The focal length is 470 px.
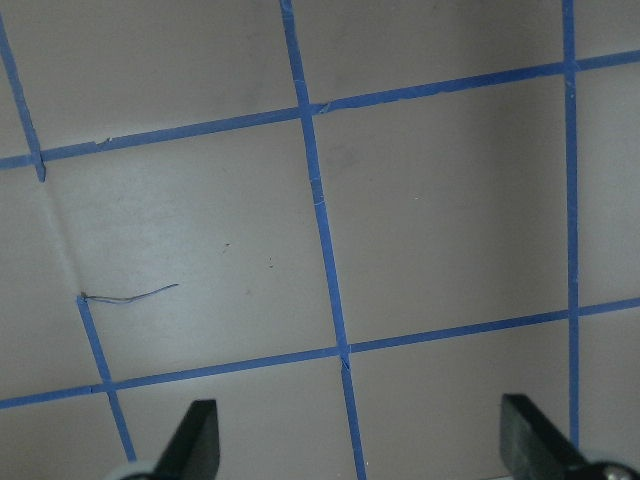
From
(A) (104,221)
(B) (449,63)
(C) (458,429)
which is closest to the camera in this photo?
(B) (449,63)

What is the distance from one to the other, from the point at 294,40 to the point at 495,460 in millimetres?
489

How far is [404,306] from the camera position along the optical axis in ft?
1.541

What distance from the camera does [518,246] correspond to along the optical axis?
456mm

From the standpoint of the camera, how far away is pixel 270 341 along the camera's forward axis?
47.6 cm

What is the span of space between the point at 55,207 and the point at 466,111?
38.9cm

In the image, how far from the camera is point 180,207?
0.436 metres

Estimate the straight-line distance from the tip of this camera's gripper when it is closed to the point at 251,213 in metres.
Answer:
0.302

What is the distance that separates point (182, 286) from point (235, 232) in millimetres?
77

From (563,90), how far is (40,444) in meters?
0.638

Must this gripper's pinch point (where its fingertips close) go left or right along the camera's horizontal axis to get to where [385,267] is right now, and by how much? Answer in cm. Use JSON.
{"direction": "right", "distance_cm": 5.1}

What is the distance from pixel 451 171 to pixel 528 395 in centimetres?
26.2

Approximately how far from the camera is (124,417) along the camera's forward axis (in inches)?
19.50

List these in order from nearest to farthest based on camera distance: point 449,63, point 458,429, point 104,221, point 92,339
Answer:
1. point 449,63
2. point 104,221
3. point 92,339
4. point 458,429

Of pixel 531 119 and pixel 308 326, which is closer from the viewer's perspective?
pixel 531 119

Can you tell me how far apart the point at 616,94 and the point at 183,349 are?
479 millimetres

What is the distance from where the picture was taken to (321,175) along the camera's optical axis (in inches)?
17.01

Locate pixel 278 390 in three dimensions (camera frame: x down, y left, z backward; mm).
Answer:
(159, 46, -491)

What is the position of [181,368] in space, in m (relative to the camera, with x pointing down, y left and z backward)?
(0.133, 0.145, -0.481)

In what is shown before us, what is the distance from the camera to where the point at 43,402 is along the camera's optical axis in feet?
1.600

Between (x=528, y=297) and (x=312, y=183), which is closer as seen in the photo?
(x=312, y=183)

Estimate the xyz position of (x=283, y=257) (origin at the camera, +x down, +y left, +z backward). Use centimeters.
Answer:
(1.7, 3.8, -45.2)

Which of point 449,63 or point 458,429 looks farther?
point 458,429

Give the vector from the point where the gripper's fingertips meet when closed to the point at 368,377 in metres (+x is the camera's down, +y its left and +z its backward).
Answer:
(0.087, -0.037, -0.330)

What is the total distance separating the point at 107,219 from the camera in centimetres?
43.7

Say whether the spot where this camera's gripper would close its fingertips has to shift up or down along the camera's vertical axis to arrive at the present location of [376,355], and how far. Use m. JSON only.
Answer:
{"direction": "down", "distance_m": 0.062}

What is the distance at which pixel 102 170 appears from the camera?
1.394 feet
